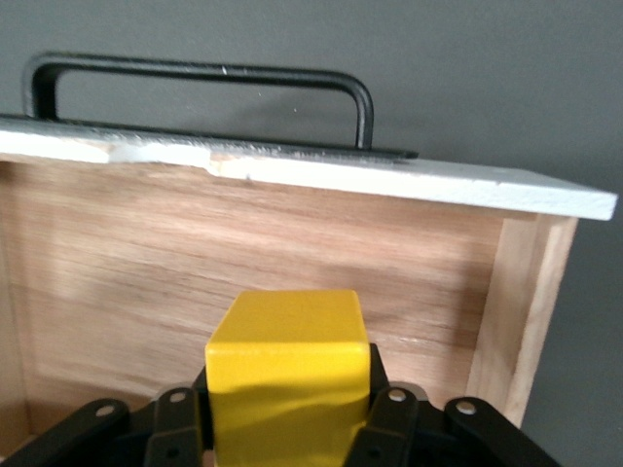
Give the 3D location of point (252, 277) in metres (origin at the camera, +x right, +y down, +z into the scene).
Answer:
(-0.036, 0.025, 0.220)

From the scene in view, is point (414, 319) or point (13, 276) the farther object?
point (13, 276)

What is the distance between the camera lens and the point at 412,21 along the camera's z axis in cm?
27.1

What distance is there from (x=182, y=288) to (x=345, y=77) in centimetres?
15.3

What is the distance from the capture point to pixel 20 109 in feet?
1.083

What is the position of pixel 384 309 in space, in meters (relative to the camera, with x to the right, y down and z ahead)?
(0.040, 0.043, 0.215)

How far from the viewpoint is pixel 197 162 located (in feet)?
0.509

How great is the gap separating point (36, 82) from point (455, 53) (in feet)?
0.851

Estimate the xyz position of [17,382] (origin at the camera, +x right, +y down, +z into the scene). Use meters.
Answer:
(-0.208, 0.103, 0.261)

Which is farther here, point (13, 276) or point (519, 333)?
point (13, 276)

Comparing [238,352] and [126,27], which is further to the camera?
[126,27]

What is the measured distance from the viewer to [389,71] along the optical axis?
283mm

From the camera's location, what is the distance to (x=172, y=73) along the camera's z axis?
0.541 ft

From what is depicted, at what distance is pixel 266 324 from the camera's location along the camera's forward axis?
0.407 ft

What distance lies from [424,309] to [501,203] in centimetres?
10.0

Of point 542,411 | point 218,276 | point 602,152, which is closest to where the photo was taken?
point 218,276

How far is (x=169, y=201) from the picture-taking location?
0.214 metres

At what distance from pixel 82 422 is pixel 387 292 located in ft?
0.501

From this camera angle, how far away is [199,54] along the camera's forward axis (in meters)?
0.297

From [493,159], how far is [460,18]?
0.104 metres

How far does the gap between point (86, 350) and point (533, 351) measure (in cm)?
26.7

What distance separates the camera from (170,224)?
218mm

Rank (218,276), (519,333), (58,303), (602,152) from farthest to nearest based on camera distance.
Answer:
(602,152), (58,303), (218,276), (519,333)
